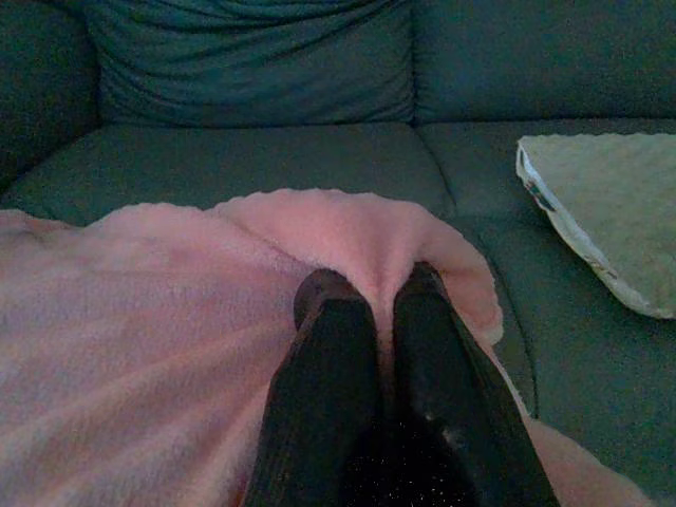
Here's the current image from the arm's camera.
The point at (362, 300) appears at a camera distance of 3in.
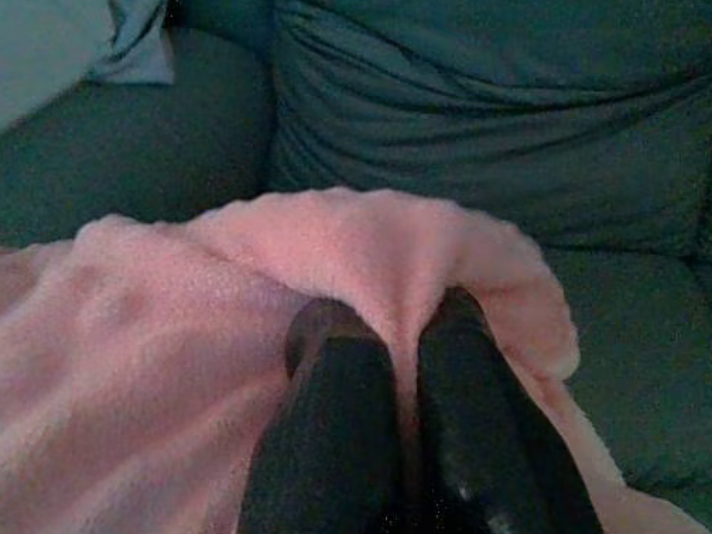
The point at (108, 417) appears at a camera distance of 3in.
